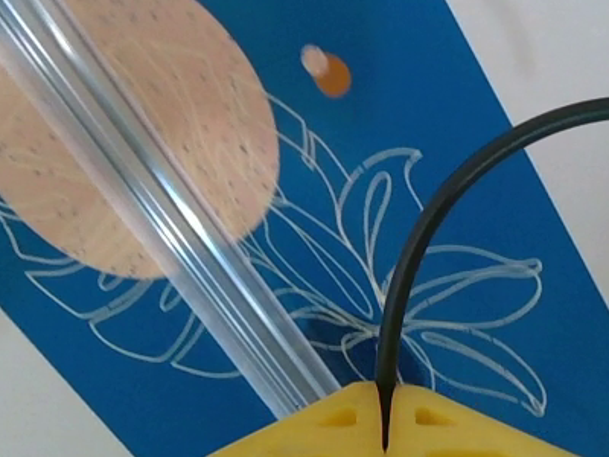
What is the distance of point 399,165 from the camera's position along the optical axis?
35.0 cm

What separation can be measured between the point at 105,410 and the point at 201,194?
0.534ft

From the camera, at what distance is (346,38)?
32.1 centimetres

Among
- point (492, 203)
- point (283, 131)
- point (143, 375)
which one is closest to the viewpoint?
point (492, 203)

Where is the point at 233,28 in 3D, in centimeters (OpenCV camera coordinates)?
(-4.2, -12.0, 35.9)

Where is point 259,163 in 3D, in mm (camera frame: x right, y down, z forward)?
(-30, -44, 414)

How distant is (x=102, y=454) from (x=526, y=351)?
285mm

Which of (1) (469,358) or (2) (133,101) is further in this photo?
(2) (133,101)

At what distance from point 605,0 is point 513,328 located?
8.32 inches

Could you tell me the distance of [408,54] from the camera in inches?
12.01

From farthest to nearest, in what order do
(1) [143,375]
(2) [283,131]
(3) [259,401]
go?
1. (3) [259,401]
2. (1) [143,375]
3. (2) [283,131]

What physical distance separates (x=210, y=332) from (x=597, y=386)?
284mm

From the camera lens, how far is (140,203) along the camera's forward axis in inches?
18.08

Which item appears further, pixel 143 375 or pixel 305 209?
pixel 143 375

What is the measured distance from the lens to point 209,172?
449mm

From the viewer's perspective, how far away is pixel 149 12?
1.279ft

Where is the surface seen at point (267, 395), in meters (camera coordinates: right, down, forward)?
(-0.029, 0.135, 0.500)

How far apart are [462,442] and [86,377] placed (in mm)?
391

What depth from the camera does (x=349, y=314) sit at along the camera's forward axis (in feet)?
1.490

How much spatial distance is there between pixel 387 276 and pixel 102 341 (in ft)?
0.656

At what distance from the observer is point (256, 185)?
16.86 inches

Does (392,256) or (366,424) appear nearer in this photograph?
(366,424)

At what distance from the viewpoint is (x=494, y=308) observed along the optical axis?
1.227 feet
